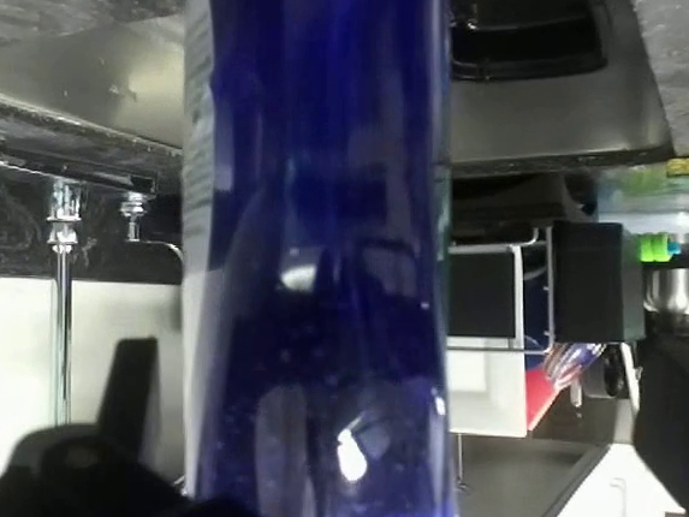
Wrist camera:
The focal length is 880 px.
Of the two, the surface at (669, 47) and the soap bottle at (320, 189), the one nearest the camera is the soap bottle at (320, 189).
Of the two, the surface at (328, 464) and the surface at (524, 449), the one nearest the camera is the surface at (328, 464).
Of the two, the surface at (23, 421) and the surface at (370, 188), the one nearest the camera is the surface at (370, 188).
